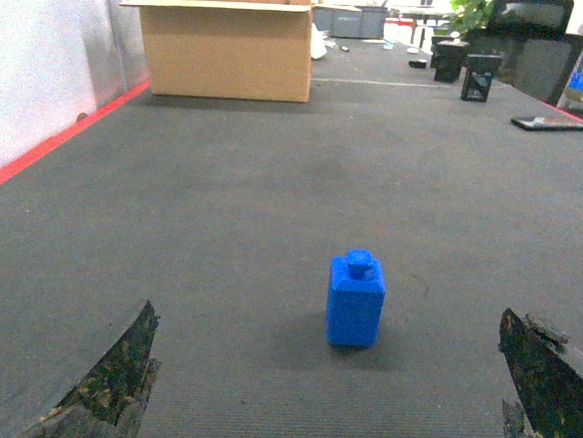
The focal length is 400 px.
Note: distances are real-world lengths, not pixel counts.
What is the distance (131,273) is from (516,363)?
0.44m

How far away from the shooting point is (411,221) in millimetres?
582

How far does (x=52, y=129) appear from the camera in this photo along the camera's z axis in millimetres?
853

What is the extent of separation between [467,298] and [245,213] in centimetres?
31.6

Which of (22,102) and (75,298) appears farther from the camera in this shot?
(22,102)

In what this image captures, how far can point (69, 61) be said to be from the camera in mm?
909

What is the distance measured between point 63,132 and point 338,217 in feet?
2.18

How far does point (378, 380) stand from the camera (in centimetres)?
34.1

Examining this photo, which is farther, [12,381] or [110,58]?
[110,58]

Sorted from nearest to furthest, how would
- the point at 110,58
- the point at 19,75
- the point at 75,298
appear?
the point at 75,298
the point at 19,75
the point at 110,58

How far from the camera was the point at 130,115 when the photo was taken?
98.8 cm

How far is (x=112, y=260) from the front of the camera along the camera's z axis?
0.48 m

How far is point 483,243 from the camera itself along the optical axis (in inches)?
21.08

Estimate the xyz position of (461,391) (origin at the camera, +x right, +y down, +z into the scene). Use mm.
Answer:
(143, 146, 333)

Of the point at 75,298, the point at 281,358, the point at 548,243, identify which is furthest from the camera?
the point at 548,243

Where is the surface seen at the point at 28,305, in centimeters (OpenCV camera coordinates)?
(-26.8, 8.8, 40.9)

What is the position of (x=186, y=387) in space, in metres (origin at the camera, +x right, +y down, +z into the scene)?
(-0.087, 0.141, 0.331)

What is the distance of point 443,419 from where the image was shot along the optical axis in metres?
0.31

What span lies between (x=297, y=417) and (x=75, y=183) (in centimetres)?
54.2

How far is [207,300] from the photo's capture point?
1.388 ft

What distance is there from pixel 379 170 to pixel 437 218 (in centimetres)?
18.6

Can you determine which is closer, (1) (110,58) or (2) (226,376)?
(2) (226,376)

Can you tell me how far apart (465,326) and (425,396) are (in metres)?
0.10
